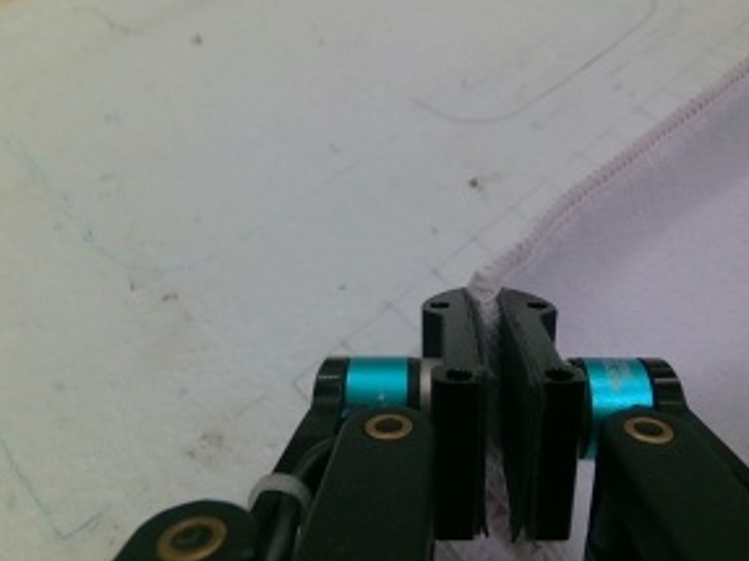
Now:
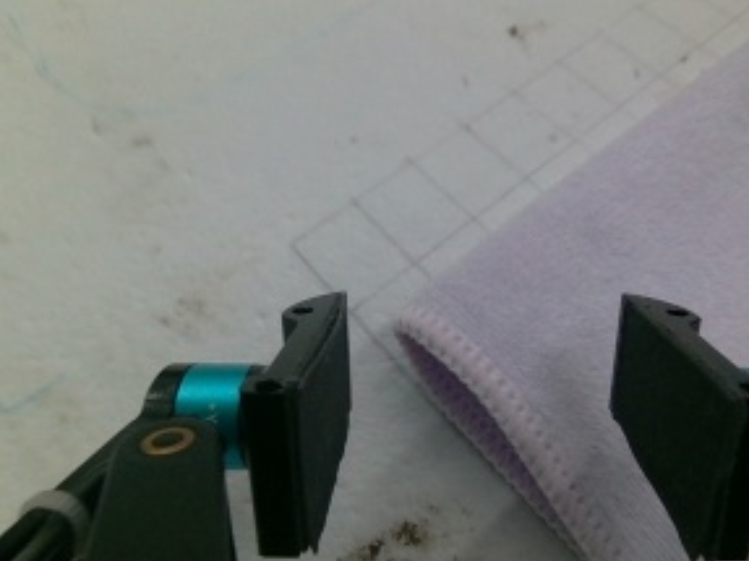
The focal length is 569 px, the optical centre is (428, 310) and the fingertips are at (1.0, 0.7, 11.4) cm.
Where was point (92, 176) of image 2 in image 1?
[130, 328]
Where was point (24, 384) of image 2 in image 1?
[79, 513]
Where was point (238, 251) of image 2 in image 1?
[250, 391]
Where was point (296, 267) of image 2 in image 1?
[297, 402]
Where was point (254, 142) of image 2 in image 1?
[261, 292]
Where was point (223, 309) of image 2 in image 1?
[238, 441]
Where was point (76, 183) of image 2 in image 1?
[118, 336]
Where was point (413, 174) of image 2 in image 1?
[391, 316]
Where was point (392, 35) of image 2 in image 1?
[373, 190]
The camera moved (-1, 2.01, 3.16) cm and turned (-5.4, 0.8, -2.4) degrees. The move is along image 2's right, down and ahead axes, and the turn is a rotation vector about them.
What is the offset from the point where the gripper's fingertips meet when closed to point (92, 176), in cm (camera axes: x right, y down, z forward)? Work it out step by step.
Match in image 1: (130, 328)
Lens distortion: small
Without the rotation = (130, 328) rotated by (5.4, -0.8, 2.4) degrees = (120, 261)
Parallax in y = 261 − 176 = 85 px
Pixels from centre = 261 − 310 = -49 px
Depth = (focal length × move down − pixels from centre × move ahead) ÷ parallax = (569 × 2.01 − (-49) × 3.16) ÷ 85 = (1143.69 − (-154.84)) ÷ 85 = 1298.53 ÷ 85 = 15.3 cm
Right of the camera = (x − centre x) × depth ÷ focal length = (92 − 428) × 15.3 ÷ 569 = -9.0 cm
Down from the camera = (y − centre y) × depth ÷ focal length = (176 − 310) × 15.3 ÷ 569 = -3.6 cm
Offset = (right, down, depth) − fingertips = (-9.0, -3.6, 15.3) − (1.0, 0.7, 11.4) = (-10.0, -4.3, 3.9) cm
Between the fingers? no
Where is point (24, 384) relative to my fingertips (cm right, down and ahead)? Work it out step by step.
Match in image 1: (79, 513)
Lens distortion: small
Without the rotation = (79, 513) rotated by (5.4, -0.8, 2.4) degrees = (71, 441)
Parallax in y = 441 − 384 = 57 px
Pixels from centre = 441 − 310 = 131 px
Depth = (focal length × move down − pixels from centre × move ahead) ÷ parallax = (569 × 2.01 − 131 × 3.16) ÷ 57 = (1143.69 − 413.96) ÷ 57 = 729.73 ÷ 57 = 12.8 cm
Right of the camera = (x − centre x) × depth ÷ focal length = (24 − 428) × 12.8 ÷ 569 = -9.1 cm
Down from the camera = (y − centre y) × depth ÷ focal length = (384 − 310) × 12.8 ÷ 569 = 1.7 cm
Offset = (right, down, depth) − fingertips = (-9.1, 1.7, 12.8) − (1.0, 0.7, 11.4) = (-10.1, 1.0, 1.4) cm
Between the fingers? no
